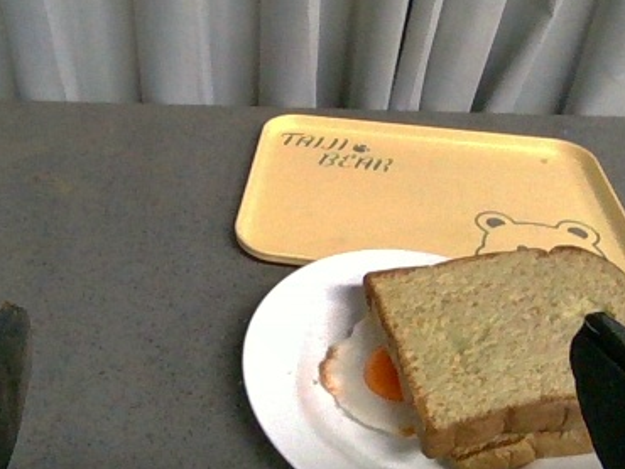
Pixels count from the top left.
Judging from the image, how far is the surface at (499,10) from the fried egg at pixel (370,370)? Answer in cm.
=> ~40.6 cm
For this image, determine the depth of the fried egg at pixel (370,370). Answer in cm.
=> ~40.1 cm
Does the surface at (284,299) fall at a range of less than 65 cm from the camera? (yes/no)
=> Yes
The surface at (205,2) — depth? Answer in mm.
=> ~647 mm
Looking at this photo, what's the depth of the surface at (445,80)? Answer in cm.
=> ~69.7 cm
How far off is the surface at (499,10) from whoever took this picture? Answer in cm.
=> ~64.6 cm
